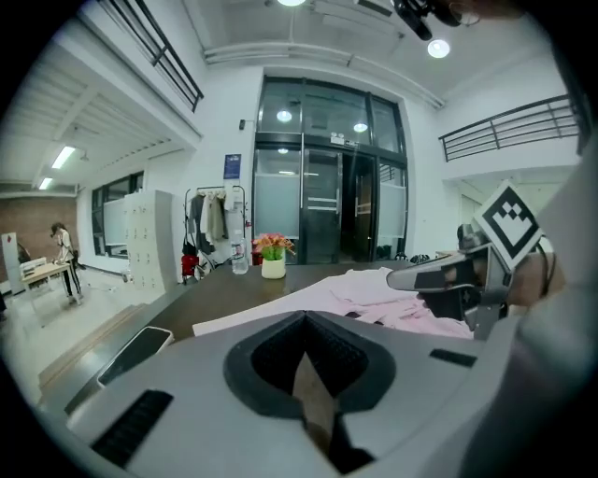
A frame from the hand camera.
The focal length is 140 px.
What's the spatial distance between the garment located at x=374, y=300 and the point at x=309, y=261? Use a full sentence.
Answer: The estimated distance from the point at x=309, y=261 to the garment located at x=374, y=300 is 2.50 meters.
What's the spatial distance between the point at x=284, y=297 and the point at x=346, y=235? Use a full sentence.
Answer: The estimated distance from the point at x=346, y=235 to the point at x=284, y=297 is 3.06 meters.
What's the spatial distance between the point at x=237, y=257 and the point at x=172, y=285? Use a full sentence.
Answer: The estimated distance from the point at x=172, y=285 to the point at x=237, y=257 is 2.73 meters.
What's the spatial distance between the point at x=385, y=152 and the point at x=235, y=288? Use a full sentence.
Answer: The estimated distance from the point at x=235, y=288 to the point at x=385, y=152 is 3.73 meters.
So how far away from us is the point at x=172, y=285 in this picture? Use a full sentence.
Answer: The point at x=172, y=285 appears at a camera distance of 2.07 meters.
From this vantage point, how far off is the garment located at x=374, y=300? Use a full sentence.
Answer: In this image, the depth of the garment located at x=374, y=300 is roughly 0.37 meters.
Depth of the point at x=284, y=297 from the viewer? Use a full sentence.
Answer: From the viewpoint of this photo, the point at x=284, y=297 is 0.43 meters away.
